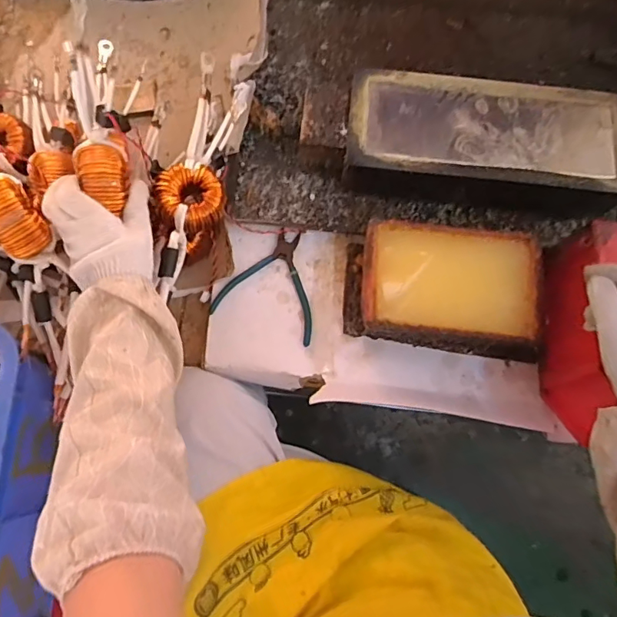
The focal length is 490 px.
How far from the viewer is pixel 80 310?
432 millimetres

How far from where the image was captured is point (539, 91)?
2.034ft

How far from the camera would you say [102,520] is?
12.12 inches

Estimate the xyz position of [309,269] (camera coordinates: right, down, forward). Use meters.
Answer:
(0.000, -0.050, 0.621)

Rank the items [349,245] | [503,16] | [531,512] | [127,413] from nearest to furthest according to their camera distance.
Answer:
[127,413] → [349,245] → [503,16] → [531,512]

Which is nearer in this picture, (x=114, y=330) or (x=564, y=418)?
(x=114, y=330)

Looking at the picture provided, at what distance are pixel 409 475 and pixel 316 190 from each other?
3.001 feet

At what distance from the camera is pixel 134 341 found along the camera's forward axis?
419 millimetres

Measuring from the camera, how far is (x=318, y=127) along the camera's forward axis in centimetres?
59.5

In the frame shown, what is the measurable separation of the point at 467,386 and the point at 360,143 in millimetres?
314

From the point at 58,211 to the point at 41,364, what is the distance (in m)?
0.223

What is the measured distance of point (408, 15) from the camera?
74.4cm

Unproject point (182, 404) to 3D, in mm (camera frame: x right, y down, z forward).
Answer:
(-137, 103, 523)

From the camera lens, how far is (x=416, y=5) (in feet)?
2.453

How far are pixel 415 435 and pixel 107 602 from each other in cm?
107.3

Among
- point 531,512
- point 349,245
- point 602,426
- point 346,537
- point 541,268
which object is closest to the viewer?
point 602,426

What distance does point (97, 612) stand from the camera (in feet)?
0.913

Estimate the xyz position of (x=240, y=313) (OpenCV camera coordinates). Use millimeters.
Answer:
(-85, 6, 595)

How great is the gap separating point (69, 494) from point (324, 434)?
3.321ft

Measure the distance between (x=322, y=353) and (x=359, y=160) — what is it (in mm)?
232

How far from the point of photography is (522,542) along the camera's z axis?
1.270m

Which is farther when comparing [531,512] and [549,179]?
[531,512]

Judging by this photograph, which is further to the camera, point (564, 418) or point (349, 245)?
point (349, 245)
